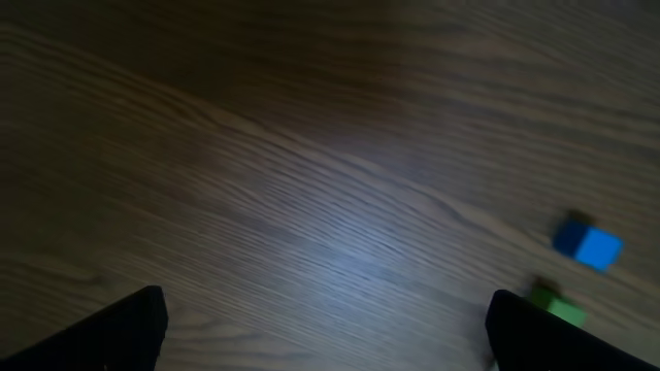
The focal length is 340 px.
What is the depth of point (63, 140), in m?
0.256
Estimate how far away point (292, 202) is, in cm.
26.2
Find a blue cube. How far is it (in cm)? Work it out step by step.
Position in the image: (585, 242)
Opposite edges: (578, 261), (595, 227)
Span in the image = √((595 - 578)² + (261 - 227)²) = 38 px
Real span ≈ 2.7 cm
Distance = focal length · real span / span in the image = 340 · 2.7 / 38 = 24.2 cm
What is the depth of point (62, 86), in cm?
25.0
